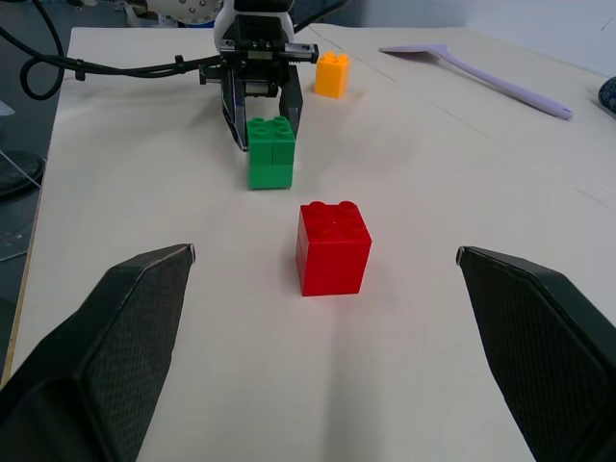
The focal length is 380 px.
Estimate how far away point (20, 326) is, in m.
0.169
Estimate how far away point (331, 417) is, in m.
0.149
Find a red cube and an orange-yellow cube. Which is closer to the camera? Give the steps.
Red cube: at (334, 241), depth ~ 17.7 cm
Orange-yellow cube: at (332, 67), depth ~ 40.5 cm
Compare the depths: 17.7 < 40.5
Closer: red cube
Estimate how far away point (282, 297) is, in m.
0.195
